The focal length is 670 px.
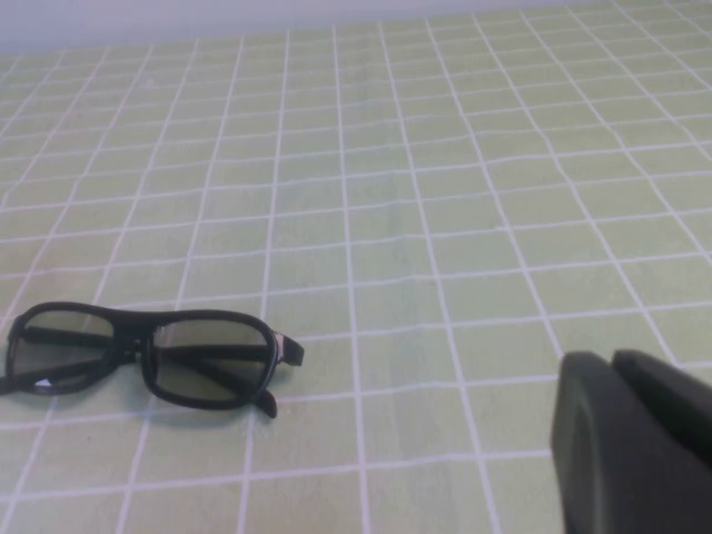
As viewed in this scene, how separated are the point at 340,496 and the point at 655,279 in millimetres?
212

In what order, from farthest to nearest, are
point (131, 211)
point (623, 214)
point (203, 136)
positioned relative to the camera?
point (203, 136) → point (131, 211) → point (623, 214)

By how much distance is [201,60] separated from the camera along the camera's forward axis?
713mm

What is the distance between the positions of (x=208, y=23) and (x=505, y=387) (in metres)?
0.592

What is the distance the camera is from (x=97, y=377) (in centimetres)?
34.2

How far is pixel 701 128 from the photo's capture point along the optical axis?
1.636 feet

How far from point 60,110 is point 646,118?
51.3 cm

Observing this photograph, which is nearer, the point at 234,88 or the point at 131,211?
the point at 131,211

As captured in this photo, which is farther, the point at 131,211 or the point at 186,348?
the point at 131,211

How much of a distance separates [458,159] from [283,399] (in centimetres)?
25.2

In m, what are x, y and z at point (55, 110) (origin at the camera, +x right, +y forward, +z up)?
(-0.280, 0.638, 0.160)

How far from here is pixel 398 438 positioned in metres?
0.297

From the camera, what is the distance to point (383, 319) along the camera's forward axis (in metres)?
0.361

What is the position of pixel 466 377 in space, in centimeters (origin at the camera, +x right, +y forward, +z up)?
(5.4, 32.2, -4.6)

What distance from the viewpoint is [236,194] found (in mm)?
483

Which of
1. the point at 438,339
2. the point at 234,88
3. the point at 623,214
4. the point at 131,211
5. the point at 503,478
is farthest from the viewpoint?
the point at 234,88

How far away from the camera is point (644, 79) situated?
57.7 cm

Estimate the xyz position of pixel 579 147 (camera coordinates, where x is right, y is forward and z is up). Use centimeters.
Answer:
(16.4, 49.4, 9.8)

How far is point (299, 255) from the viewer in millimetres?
415

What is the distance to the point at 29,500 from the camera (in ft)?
0.948

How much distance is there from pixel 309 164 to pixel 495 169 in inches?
5.40

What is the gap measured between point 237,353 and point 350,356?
5.7 centimetres

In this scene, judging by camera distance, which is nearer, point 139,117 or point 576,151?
point 576,151
